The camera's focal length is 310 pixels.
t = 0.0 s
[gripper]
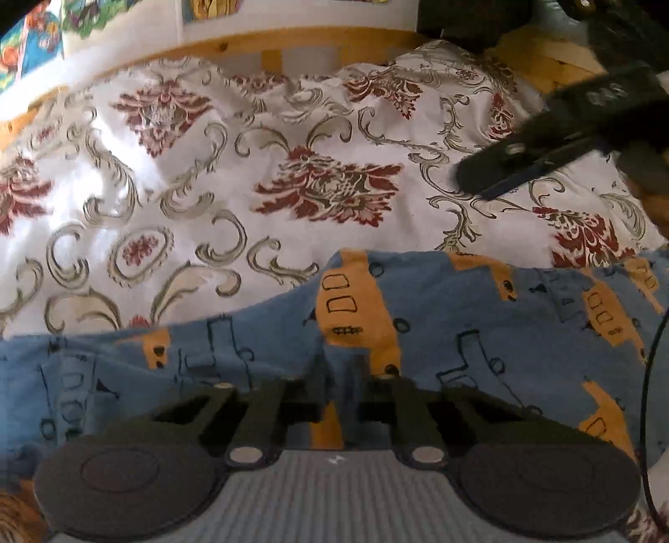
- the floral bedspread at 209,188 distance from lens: 309 millimeters
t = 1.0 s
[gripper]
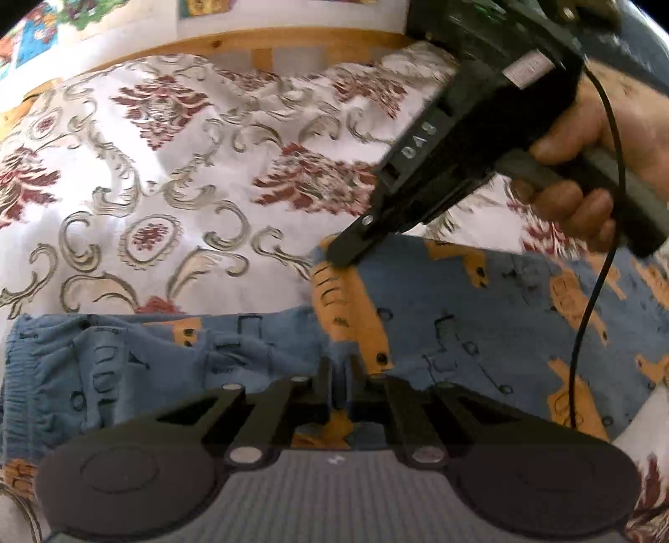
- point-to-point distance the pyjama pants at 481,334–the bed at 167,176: 382 millimeters
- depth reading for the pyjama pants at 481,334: 191 millimeters
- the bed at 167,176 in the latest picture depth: 330 millimeters
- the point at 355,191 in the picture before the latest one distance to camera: 304 millimeters
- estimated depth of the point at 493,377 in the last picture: 168 millimeters
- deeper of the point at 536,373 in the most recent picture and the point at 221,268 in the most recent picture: the point at 221,268 in the most recent picture
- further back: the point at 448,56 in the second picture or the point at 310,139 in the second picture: the point at 448,56 in the second picture
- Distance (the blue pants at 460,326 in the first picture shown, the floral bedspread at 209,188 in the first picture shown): 288 millimeters
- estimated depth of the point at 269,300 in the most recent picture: 216 millimeters
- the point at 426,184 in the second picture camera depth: 155 millimeters
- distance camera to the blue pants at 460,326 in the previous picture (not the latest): 166 millimeters
